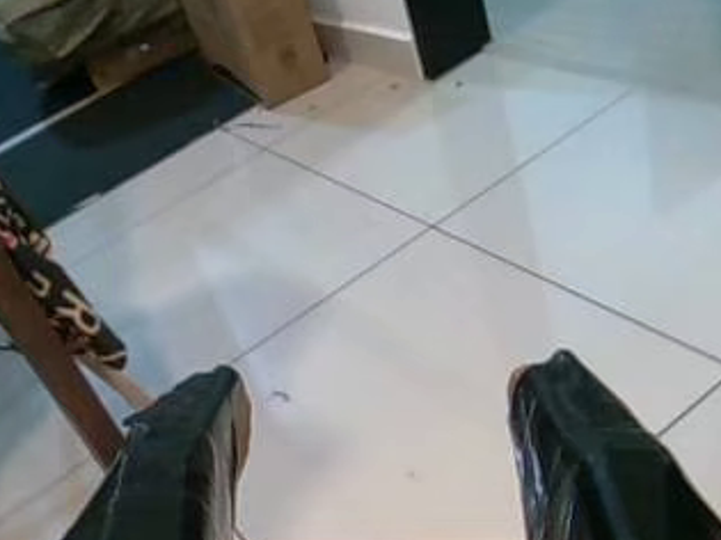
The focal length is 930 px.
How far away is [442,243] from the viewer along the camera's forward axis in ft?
4.696

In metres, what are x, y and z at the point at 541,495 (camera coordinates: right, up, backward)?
(0.017, -0.021, -0.089)

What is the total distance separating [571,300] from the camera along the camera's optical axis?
1248mm

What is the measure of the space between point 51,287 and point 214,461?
1.008 meters

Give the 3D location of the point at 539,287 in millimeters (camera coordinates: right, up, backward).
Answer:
(241, -25, -1291)

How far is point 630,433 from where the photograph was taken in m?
0.083

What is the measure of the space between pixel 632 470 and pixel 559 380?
0.057 feet

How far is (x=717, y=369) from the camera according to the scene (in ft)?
3.596

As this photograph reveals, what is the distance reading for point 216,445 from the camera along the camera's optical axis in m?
0.083

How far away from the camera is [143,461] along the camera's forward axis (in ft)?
0.256

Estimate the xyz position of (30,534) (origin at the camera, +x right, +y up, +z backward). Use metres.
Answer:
(-0.429, -0.346, -1.182)

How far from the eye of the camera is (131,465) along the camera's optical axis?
78 millimetres

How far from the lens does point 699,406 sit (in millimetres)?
1063

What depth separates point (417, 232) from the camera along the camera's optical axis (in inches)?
58.06
